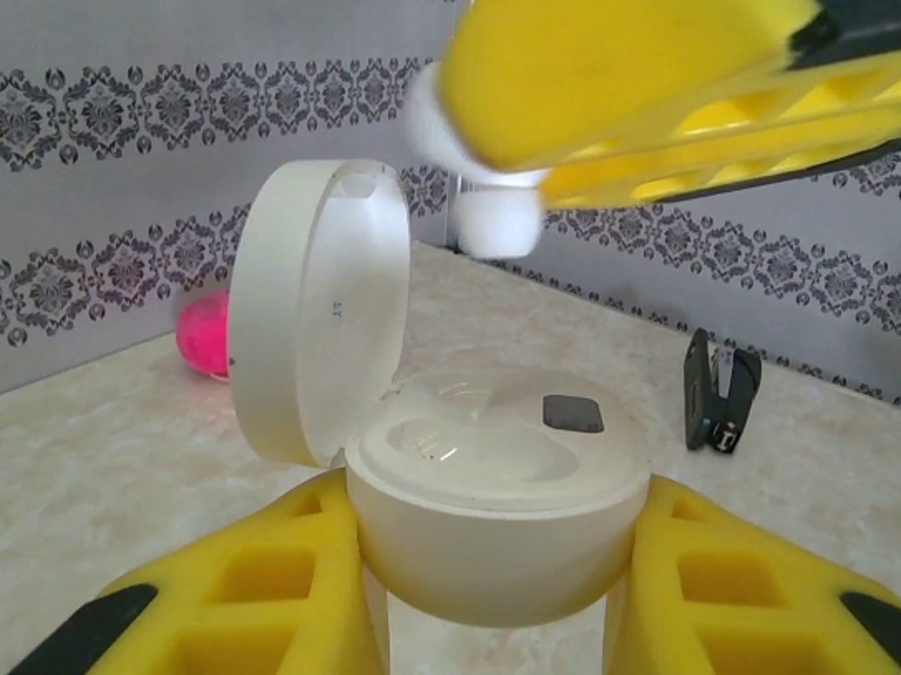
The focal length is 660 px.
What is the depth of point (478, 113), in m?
0.07
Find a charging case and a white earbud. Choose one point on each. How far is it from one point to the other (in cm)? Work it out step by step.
Charging case: at (493, 518), depth ≈ 6.7 cm
White earbud: at (498, 221), depth ≈ 8.2 cm
Offset across the image ≈ 3.2 cm
Depth offset = 8.2 - 6.7 = 1.5 cm
Straight-line distance = sqrt(offset across the image^2 + depth offset^2) = sqrt(3.2^2 + 1.5^2) = 3.5 cm
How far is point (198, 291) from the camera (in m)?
0.62
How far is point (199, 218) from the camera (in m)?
0.60
